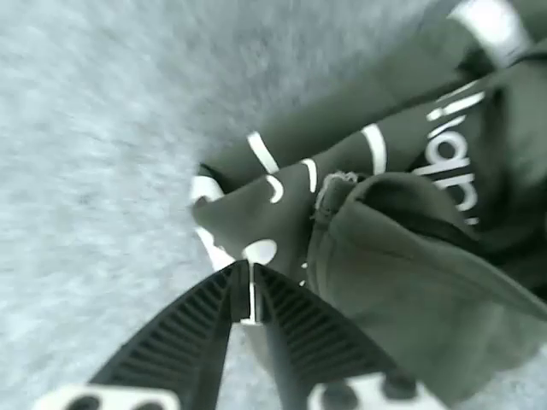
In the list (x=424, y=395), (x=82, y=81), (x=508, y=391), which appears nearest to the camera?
(x=424, y=395)

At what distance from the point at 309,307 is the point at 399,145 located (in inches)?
2.66

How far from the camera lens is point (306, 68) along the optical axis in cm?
15.4

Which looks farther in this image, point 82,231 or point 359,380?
point 82,231

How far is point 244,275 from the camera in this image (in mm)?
125

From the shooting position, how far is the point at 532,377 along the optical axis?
0.180 metres

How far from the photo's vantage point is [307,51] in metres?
0.153

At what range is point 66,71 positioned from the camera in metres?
0.158

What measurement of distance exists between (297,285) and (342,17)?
0.343 ft

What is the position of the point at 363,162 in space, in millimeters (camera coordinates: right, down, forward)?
(31, -15, 132)

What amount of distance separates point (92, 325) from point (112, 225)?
51 mm

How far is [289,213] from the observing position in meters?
0.138

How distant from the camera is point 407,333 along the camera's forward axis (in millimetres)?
154

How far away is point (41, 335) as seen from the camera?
7.22 inches

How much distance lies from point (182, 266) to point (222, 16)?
105 millimetres

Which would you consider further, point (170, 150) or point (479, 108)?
point (170, 150)

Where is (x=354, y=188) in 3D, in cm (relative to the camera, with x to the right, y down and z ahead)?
(2.8, -0.6, 13.2)

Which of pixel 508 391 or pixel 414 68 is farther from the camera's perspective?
pixel 508 391

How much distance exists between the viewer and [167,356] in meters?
0.088

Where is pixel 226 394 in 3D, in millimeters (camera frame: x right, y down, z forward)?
(-22, 91, 187)

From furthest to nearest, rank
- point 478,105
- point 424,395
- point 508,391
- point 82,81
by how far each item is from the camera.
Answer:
point 508,391 > point 82,81 > point 478,105 > point 424,395

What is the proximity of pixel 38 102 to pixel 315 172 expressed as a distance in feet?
0.391

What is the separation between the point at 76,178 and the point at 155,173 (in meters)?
0.034
